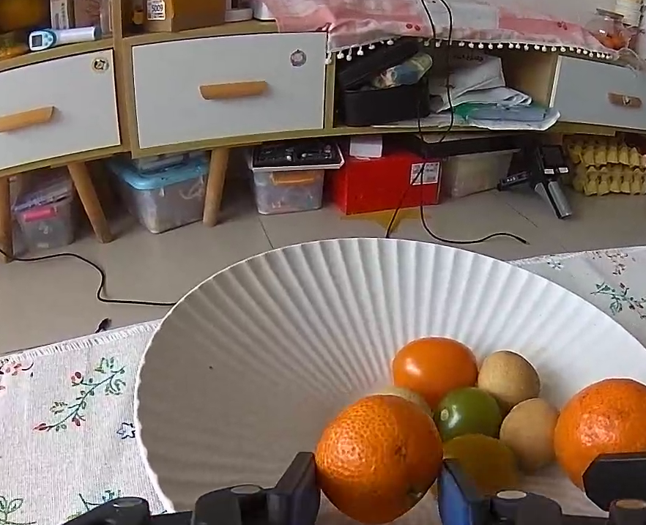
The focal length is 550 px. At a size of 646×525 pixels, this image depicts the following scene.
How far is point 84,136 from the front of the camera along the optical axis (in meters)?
0.910

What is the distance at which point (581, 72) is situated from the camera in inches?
44.11

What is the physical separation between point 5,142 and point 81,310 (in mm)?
348

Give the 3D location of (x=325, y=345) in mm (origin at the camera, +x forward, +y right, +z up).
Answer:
(230, 1, -35)

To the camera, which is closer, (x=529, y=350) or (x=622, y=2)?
(x=529, y=350)

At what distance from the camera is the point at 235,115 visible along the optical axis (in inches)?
38.80

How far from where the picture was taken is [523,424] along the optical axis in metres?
0.178

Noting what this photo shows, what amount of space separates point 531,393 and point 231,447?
0.116 metres

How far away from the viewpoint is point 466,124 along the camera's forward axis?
1.113 metres

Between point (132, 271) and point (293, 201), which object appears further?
point (293, 201)

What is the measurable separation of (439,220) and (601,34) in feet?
2.341

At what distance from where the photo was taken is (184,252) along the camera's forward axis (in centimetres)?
102.3

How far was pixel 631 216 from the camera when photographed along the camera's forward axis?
1.248m

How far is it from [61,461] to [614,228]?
127.0 cm

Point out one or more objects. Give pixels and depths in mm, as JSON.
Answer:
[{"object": "white ribbed bowl", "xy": [262, 310], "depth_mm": 228}]

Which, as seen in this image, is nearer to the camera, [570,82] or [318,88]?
[318,88]

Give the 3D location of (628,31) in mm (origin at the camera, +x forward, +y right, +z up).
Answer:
(1297, 848, 706)

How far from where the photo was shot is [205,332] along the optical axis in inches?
8.00
